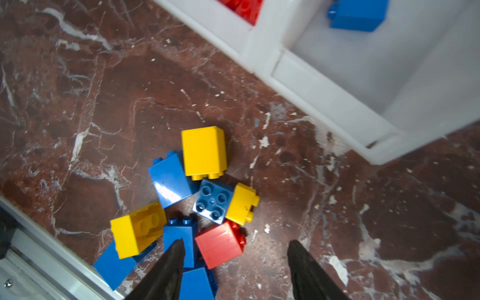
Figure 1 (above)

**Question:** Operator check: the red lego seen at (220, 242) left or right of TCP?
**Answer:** left

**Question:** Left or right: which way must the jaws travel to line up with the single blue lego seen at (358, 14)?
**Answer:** right

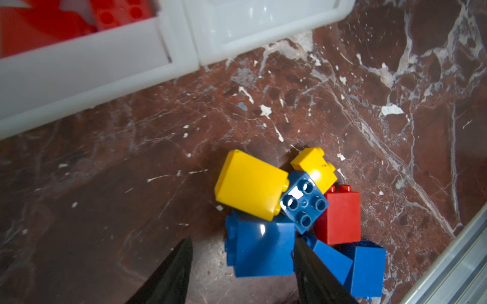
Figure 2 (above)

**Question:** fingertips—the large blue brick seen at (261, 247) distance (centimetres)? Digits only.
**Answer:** 1.9

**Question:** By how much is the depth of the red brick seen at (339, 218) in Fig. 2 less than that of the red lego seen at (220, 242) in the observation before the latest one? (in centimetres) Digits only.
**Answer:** 2.4

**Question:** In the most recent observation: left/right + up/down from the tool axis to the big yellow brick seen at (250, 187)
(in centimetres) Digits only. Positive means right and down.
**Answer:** [0.5, -2.0]

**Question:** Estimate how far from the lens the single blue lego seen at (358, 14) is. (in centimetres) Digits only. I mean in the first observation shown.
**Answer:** 13.9

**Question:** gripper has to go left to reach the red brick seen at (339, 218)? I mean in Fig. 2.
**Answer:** no

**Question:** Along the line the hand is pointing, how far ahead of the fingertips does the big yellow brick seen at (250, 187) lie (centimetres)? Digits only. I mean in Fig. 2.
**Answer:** 2.5

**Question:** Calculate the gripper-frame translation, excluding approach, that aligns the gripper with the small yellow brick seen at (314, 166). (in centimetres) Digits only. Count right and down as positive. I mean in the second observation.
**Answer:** [5.7, -1.7]

